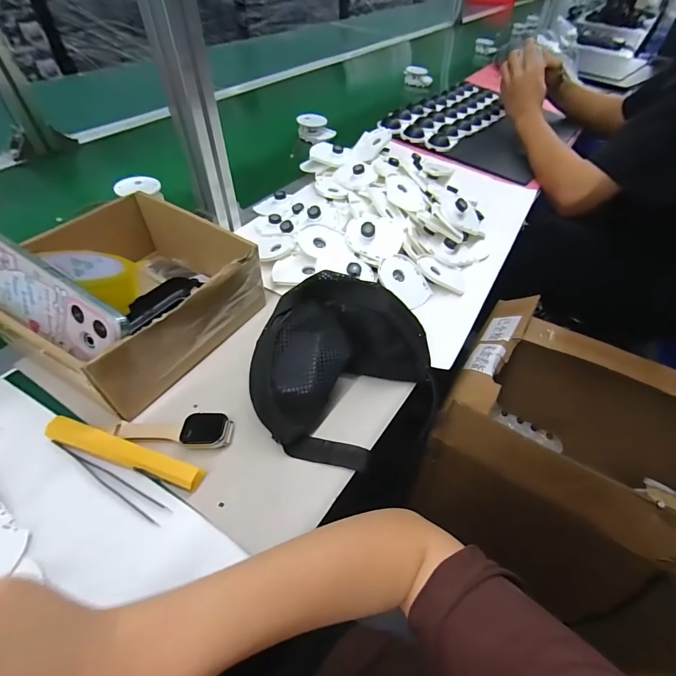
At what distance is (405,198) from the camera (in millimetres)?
578

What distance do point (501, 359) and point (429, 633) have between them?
56.0 cm

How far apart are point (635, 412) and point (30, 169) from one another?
133.7 cm

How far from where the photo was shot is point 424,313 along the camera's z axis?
1.575 ft

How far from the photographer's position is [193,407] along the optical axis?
0.382m

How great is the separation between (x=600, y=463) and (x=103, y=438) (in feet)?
3.510

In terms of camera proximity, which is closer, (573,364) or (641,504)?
(641,504)

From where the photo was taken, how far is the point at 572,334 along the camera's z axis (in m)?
0.741

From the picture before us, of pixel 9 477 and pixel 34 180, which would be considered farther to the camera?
pixel 34 180

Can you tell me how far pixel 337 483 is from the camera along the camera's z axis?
328 millimetres

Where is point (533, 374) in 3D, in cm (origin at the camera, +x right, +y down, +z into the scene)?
(55.5, 10.6, 99.5)

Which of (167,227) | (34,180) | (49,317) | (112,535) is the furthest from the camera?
(34,180)

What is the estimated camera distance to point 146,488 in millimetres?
323

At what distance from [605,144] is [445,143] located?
32.2cm

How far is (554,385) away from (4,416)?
3.551 feet

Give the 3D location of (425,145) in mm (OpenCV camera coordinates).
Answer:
(197, -409, 826)

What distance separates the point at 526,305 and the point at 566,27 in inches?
65.90

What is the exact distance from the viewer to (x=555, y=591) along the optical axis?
39.3cm

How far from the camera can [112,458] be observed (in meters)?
0.331

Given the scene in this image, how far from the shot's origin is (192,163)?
518mm

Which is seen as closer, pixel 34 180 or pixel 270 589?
pixel 270 589

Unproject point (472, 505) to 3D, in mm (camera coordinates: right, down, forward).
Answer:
(200, 248, 509)

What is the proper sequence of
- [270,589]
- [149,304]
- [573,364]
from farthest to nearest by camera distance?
[573,364] > [149,304] > [270,589]
